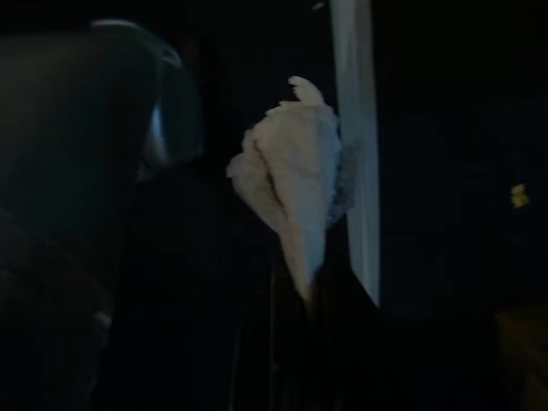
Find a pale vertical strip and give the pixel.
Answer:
(355,128)

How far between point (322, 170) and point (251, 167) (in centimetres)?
2.0

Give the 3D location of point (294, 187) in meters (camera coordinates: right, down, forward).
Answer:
(0.005, -0.004, 0.085)

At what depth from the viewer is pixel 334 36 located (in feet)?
1.92

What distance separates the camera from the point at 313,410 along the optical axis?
0.221ft

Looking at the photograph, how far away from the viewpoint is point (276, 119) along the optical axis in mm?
99

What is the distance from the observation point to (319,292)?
0.253ft

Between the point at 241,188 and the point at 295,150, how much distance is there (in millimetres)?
22

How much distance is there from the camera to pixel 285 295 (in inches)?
2.95

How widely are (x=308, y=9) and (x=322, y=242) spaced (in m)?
0.59

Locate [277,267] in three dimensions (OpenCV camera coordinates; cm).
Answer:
(0.1, 1.4, 8.0)

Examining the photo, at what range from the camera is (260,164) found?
0.10m

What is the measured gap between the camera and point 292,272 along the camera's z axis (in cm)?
7.9

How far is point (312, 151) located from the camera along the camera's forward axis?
9.0cm
